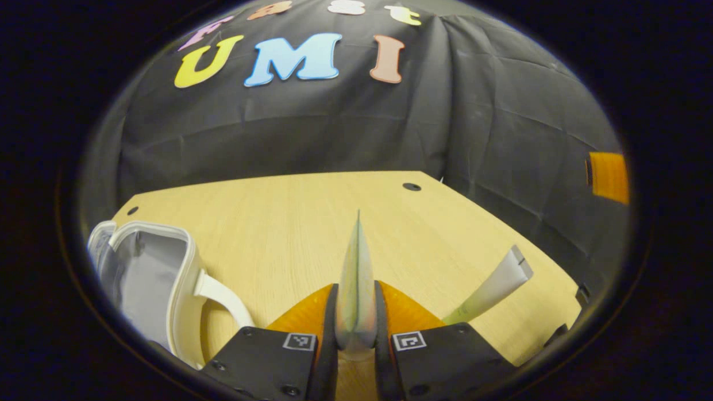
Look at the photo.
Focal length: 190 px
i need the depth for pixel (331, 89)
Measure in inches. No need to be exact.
25 inches
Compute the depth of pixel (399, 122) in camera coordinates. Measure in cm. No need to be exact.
80 centimeters
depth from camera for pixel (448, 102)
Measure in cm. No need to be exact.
75 centimeters
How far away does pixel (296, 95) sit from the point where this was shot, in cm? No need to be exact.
62 centimeters
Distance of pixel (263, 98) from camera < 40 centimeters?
no
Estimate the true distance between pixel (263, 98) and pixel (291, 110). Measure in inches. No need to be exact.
6 inches
